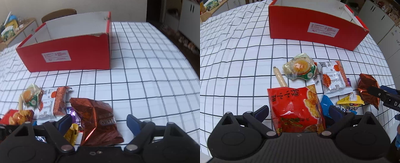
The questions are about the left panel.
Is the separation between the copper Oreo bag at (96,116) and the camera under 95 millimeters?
Nope.

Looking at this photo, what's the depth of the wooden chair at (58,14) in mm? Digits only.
967

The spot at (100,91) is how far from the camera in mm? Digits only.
250

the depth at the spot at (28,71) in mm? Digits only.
341

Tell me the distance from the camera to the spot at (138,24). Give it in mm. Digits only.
504

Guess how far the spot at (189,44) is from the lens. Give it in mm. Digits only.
1568

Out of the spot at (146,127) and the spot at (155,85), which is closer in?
spot at (146,127)

